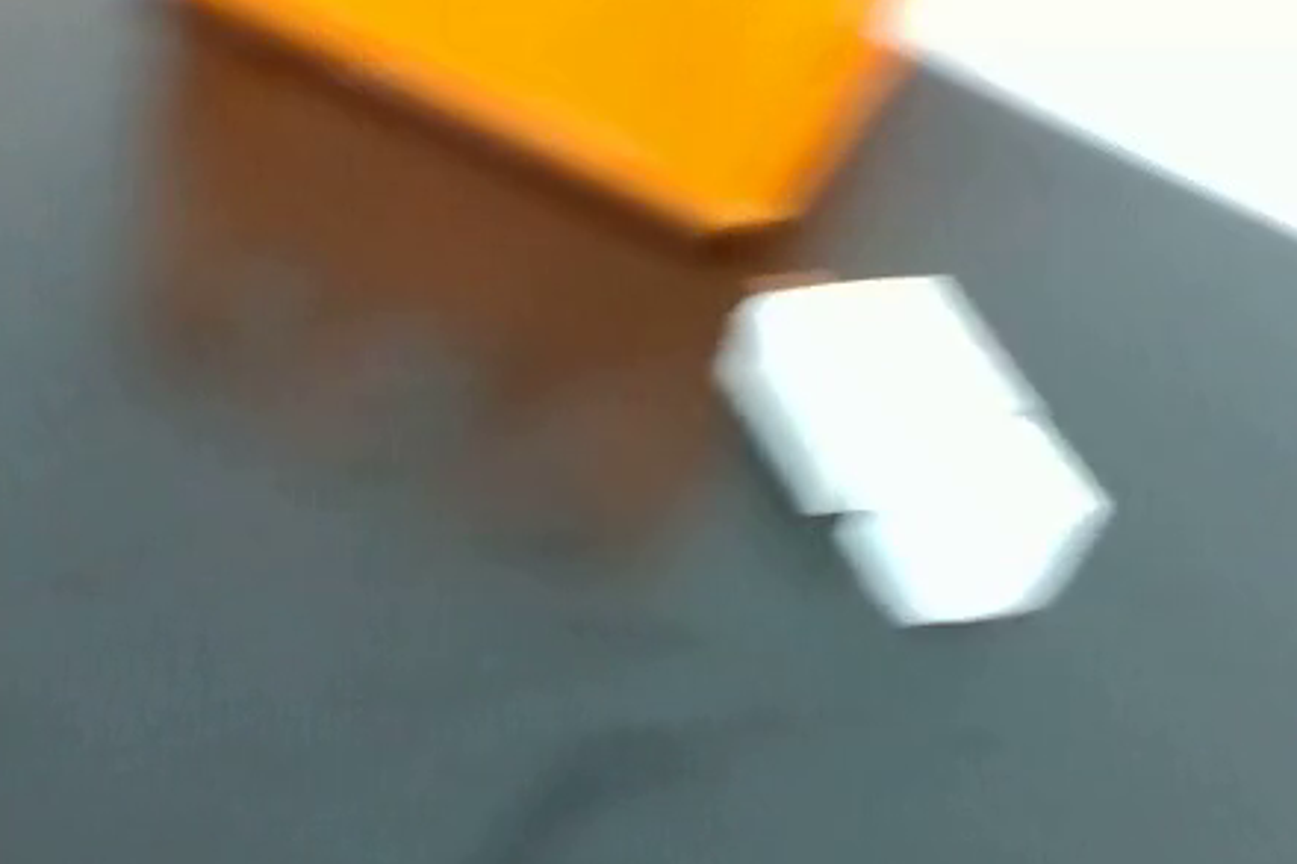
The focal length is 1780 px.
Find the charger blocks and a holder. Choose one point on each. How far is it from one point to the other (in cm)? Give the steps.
Charger blocks: pixel (918, 455), depth ≈ 40.6 cm
Holder: pixel (537, 1), depth ≈ 47.0 cm
Difference across the image ≈ 15.5 cm
Depth difference = 47.0 − 40.6 = 6.4 cm
Straight-line distance = √(difference across the image² + depth difference²) = √(15.5² + 6.4²) = 16.8 cm
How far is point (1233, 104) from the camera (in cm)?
59.1
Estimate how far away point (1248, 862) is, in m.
0.40
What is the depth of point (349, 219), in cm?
46.2
